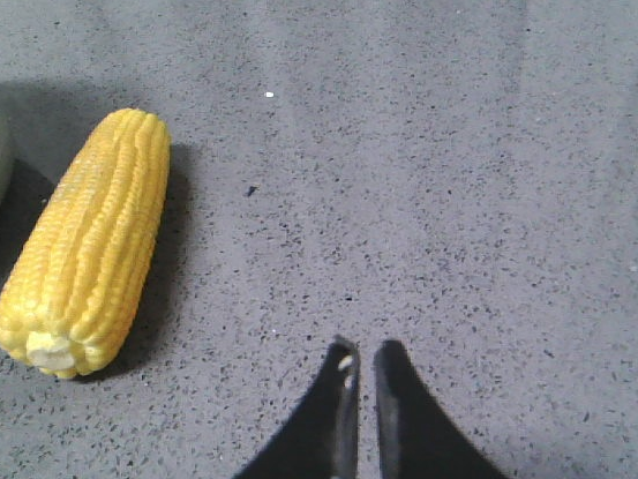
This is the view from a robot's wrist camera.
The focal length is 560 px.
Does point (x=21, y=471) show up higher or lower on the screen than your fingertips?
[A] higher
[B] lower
B
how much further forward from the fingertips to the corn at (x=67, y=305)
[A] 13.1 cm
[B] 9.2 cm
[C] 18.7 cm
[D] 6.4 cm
B
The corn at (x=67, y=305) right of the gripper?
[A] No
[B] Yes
A
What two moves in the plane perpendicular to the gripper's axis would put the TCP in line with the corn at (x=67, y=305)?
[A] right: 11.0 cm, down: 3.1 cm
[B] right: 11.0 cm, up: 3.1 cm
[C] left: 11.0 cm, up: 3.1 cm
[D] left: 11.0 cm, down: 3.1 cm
D
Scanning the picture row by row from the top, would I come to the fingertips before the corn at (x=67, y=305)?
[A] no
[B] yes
A
